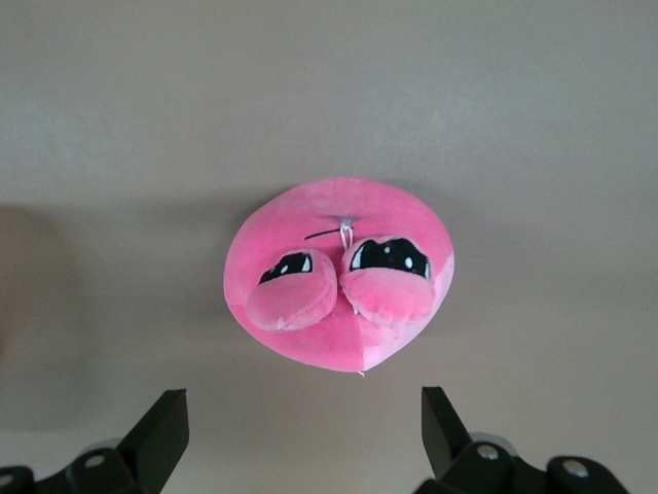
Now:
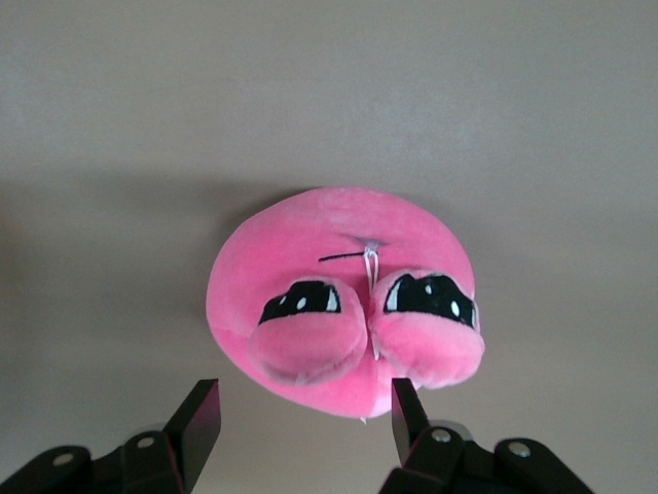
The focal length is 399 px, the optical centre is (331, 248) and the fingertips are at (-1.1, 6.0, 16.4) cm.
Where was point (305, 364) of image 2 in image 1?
[283, 312]
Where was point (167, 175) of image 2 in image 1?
[185, 186]
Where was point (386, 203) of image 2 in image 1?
[364, 187]
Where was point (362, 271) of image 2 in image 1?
[339, 243]
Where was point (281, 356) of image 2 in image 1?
[266, 308]
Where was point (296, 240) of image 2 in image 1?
[286, 224]
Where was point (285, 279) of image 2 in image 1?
[277, 256]
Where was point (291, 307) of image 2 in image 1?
[276, 273]
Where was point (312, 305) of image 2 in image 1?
[291, 269]
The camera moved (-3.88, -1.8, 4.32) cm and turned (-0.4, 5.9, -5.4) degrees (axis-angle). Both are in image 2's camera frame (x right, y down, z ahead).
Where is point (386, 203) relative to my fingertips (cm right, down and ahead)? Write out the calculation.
Same point in image 1: (364, 187)
Lens distortion: small
Corrected for the turn = (364, 187) rotated by (0.4, -5.9, 5.4) degrees = (329, 186)
Parallax in x = 329 − 386 = -57 px
Pixels from centre = 329 − 331 = -2 px
Depth = (focal length × move right − pixels from centre × move ahead) / parallax = (399 × (-3.88) − (-2) × 4.32) / (-57) = (-1548.12 − (-8.64)) / (-57) = -1539.48 / (-57) = 27.0 cm
Right of the camera = (x − centre x) × depth / focal length = (386 − 331) × 27.0 / 399 = 3.7 cm
Down from the camera = (y − centre y) × depth / focal length = (203 − 248) × 27.0 / 399 = -3.0 cm
Offset = (right, down, depth) − fingertips = (3.7, -3.0, 27.0) − (-1.1, 6.0, 16.4) = (4.8, -9.0, 10.6) cm
Is that point where the fingertips would close? no
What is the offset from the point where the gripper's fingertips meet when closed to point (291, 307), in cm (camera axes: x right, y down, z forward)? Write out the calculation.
Same point in image 1: (276, 273)
Lens distortion: small
Corrected for the turn = (276, 273) rotated by (0.4, -5.9, 5.4) degrees = (231, 263)
Parallax in x = 231 − 291 = -60 px
Pixels from centre = 231 − 331 = -100 px
Depth = (focal length × move right − pixels from centre × move ahead) / parallax = (399 × (-3.88) − (-100) × 4.32) / (-60) = (-1548.12 − (-432)) / (-60) = -1116.12 / (-60) = 18.6 cm
Right of the camera = (x − centre x) × depth / focal length = (291 − 331) × 18.6 / 399 = -1.9 cm
Down from the camera = (y − centre y) × depth / focal length = (307 − 248) × 18.6 / 399 = 2.8 cm
Offset = (right, down, depth) − fingertips = (-1.9, 2.8, 18.6) − (-1.1, 6.0, 16.4) = (-0.8, -3.2, 2.2) cm
Is that point where the fingertips would close? no
